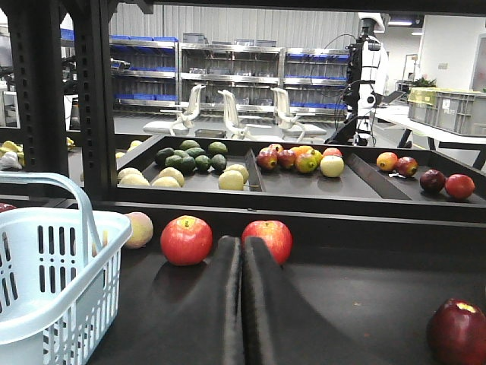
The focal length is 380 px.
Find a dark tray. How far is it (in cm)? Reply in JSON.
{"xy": [365, 192], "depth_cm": 121.3}
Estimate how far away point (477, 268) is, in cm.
76.2
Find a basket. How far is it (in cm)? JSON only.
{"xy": [59, 277], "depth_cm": 57.9}
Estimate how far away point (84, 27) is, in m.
0.764
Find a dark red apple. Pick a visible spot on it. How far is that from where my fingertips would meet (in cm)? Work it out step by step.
Where the fingertips would meet: at (241, 265), depth: about 12.0 cm
Dark red apple: at (433, 179), depth: about 119.2 cm
Forward = object depth - fingertip depth = 119.2 - 12.0 = 107.2 cm
Right of the fingertips: about 60.4 cm
Down from the fingertips: about -0.7 cm
Total distance = sqrt(forward^2 + right^2 + down^2) = sqrt(107.2^2 + 60.4^2 + (-0.7)^2) = 123.0 cm
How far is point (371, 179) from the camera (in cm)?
128.2
